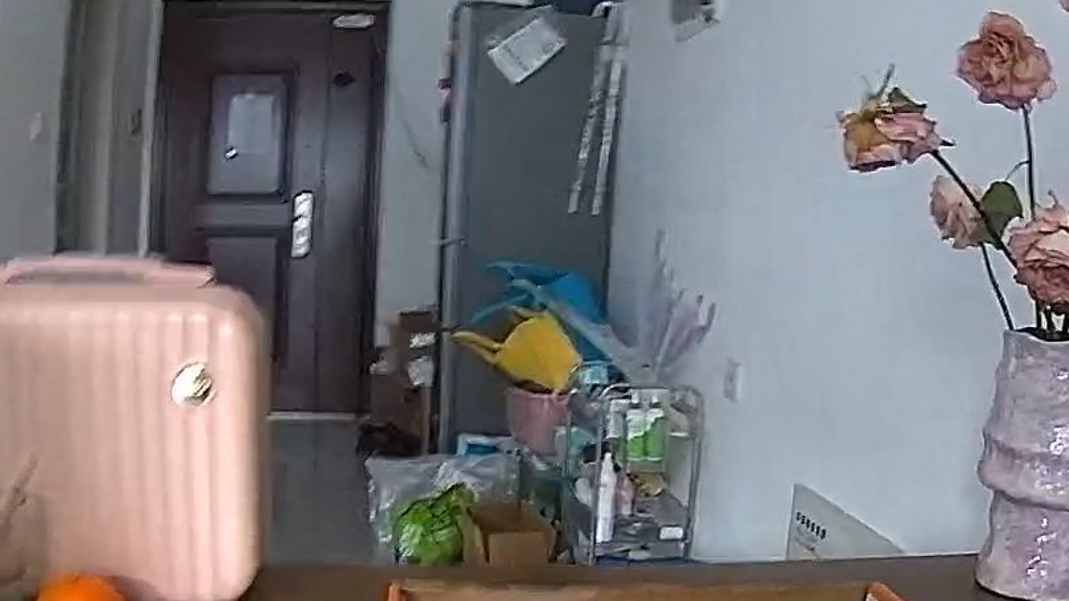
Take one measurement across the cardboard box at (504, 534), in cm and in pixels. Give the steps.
Actual size ≈ 25.7 cm
Edges: (464, 534), (555, 534)
Size in pixels = 555 − 464 = 91 px
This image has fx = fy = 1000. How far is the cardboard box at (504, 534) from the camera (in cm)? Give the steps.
Depth = focal length × actual size ÷ size in pixels = 1000 × 25.7 ÷ 91 = 282.4 cm
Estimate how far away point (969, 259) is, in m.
1.330
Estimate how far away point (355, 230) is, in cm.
490.7
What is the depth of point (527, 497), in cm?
291.6
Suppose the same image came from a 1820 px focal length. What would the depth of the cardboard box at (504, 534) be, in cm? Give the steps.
Depth = focal length × actual size ÷ size in pixels = 1820 × 25.7 ÷ 91 = 514.0 cm
